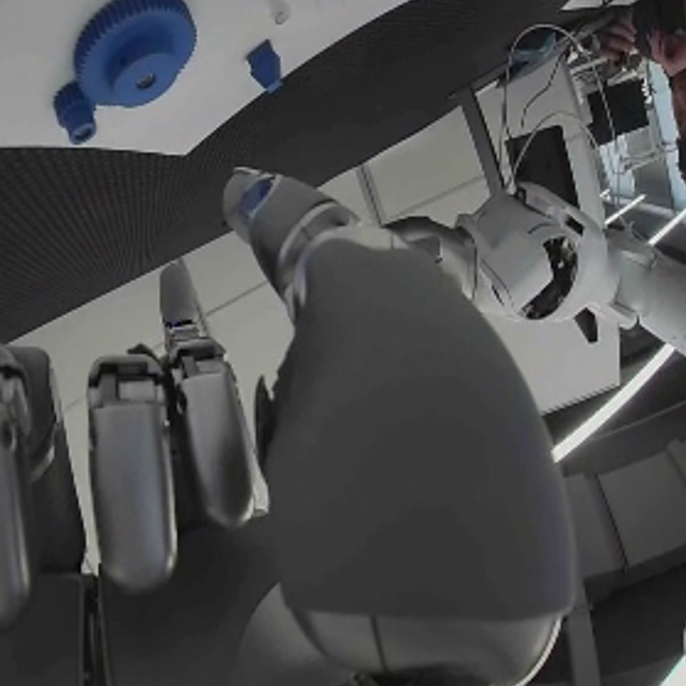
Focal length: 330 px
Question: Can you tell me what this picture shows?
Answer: A grey robotic hand fills much of the view, with blue plastic parts on a white surface at the top left and a white robot arm in the background on the right.

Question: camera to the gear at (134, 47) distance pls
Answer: about 10.6 cm

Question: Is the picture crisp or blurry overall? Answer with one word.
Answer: Blurry

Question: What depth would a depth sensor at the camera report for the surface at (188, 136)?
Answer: about 25.2 cm

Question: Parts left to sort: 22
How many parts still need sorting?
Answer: 22 parts

